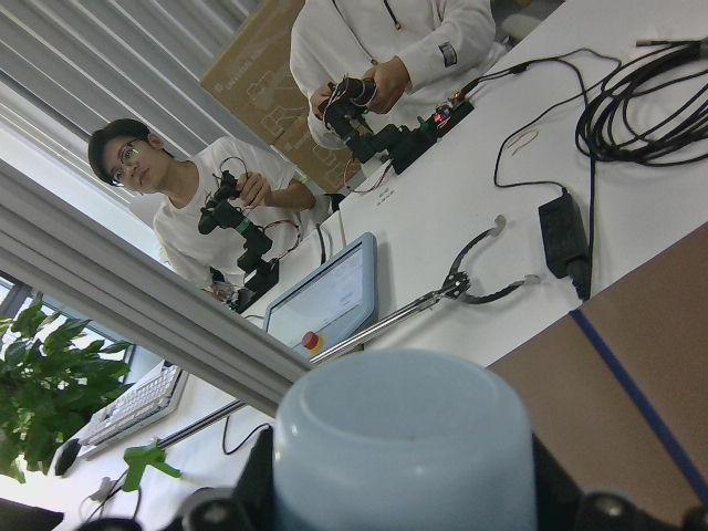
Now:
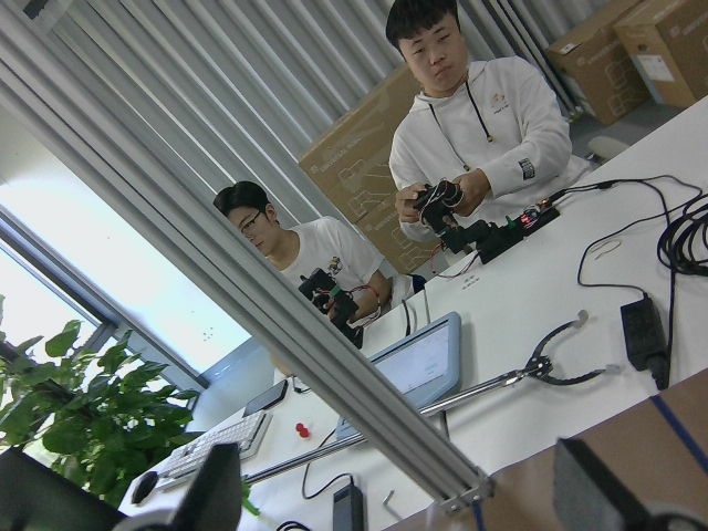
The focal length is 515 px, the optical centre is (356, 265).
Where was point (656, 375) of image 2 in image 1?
[577, 282]
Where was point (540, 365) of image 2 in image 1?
[457, 283]
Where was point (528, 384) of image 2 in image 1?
[446, 305]
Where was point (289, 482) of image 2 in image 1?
[209, 439]
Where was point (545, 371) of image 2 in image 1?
[463, 289]
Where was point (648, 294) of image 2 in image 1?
[567, 189]
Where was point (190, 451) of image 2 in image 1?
[110, 414]
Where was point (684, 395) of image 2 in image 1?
[605, 307]
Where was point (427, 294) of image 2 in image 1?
[342, 215]
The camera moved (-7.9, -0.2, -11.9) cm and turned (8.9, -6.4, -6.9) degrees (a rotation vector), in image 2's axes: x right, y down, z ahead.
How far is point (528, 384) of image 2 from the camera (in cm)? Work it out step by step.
Same point in image 1: (446, 305)
Lens distortion: small
Without the rotation = (446, 305) rotated by (-8.9, 6.4, 6.9) degrees = (499, 404)
Parallax in x = 499 - 528 = -29 px
Pixels from centre = 499 - 356 = 143 px
Depth = (focal length * move right - pixels from centre * move ahead) / parallax = (515 * (-7.9) - 143 * (-11.9)) / (-29) = (-4068.5 - (-1701.7)) / (-29) = -2366.8 / (-29) = 81.6 cm
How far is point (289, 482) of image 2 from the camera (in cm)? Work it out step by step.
Same point in image 1: (209, 439)
Lens distortion: small
Without the rotation = (209, 439) rotated by (-8.9, 6.4, 6.9) degrees = (237, 510)
Parallax in x = 237 - 289 = -52 px
Pixels from centre = 237 - 356 = -119 px
Depth = (focal length * move right - pixels from centre * move ahead) / parallax = (515 * (-7.9) - (-119) * (-11.9)) / (-52) = (-4068.5 - 1416.1) / (-52) = -5484.6 / (-52) = 105.5 cm
